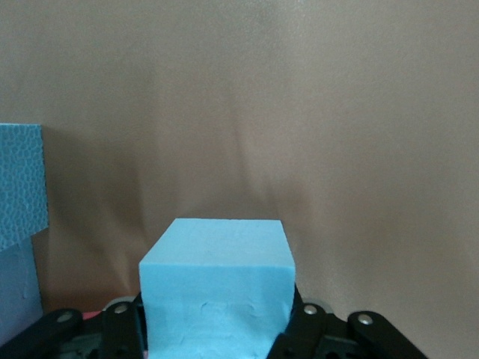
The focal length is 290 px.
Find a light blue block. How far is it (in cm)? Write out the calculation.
Location: (217, 277)
Endpoints: (141, 288), (293, 288)
Size in pixels = 293 − 141 = 152 px
Real size ≈ 5.7 cm
Distance from the camera = focal length × real size / size in pixels = 290 × 5.7 / 152 = 10.9 cm
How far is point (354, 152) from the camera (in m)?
0.16
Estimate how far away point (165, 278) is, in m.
0.11
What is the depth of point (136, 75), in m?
0.15
